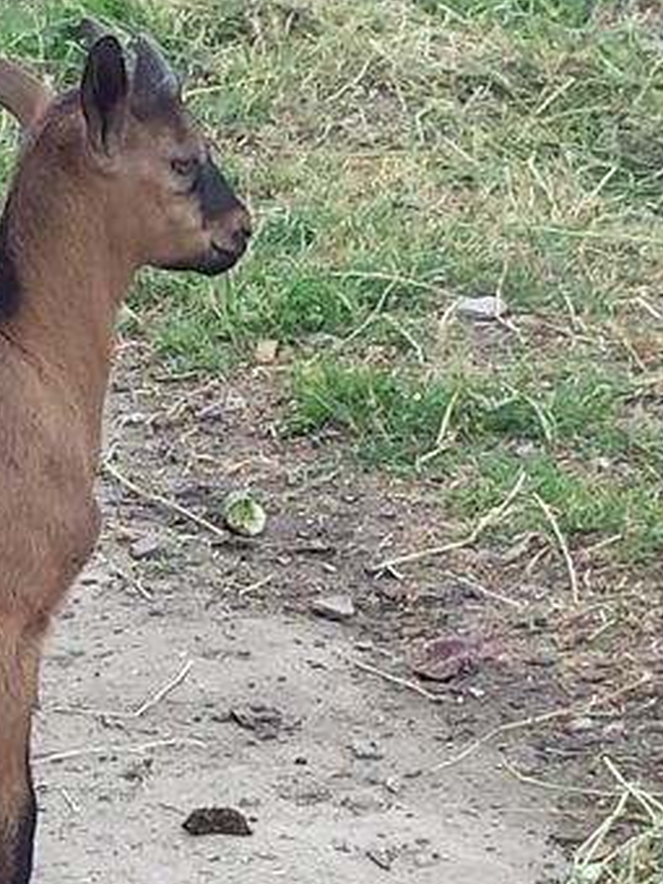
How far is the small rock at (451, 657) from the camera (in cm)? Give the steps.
Edge pixels: (416, 659), (478, 659)
Real size ~ 11.6 cm
Size in the image = 478 - 416 = 62 px
Focal length ~ 2750 px
Distance = focal length * real size / size in the image = 2750 * 11.6 / 62 = 514.5 cm
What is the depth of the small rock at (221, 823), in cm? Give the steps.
Edge pixels: (182, 821), (251, 822)
Real size ~ 11.5 cm
Size in the image = sqrt((251 - 182)**2 + (822 - 821)**2) = 69 px
Distance = focal length * real size / size in the image = 2750 * 11.5 / 69 = 458.3 cm
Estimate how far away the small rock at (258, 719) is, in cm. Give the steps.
Edge pixels: (230, 708), (277, 736)
Real size ~ 9.9 cm
Size in the image = sqrt((277 - 230)**2 + (736 - 708)**2) = 55 px
Distance = focal length * real size / size in the image = 2750 * 9.9 / 55 = 495.0 cm
